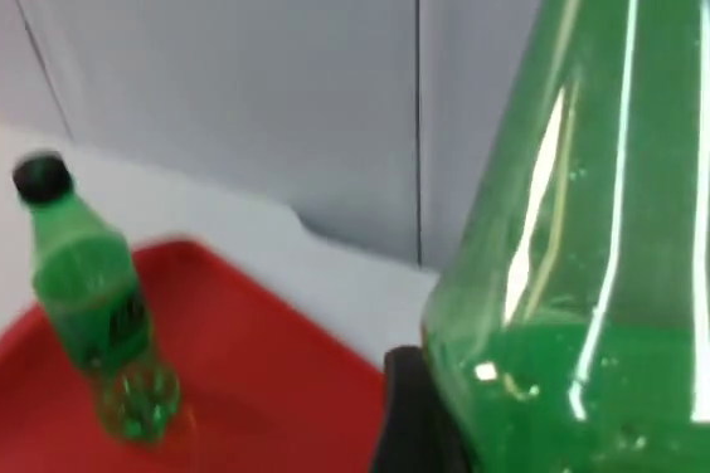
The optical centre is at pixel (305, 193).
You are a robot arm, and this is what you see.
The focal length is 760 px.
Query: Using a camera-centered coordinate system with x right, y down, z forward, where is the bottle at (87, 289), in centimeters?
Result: (-13.1, 5.8, 46.1)
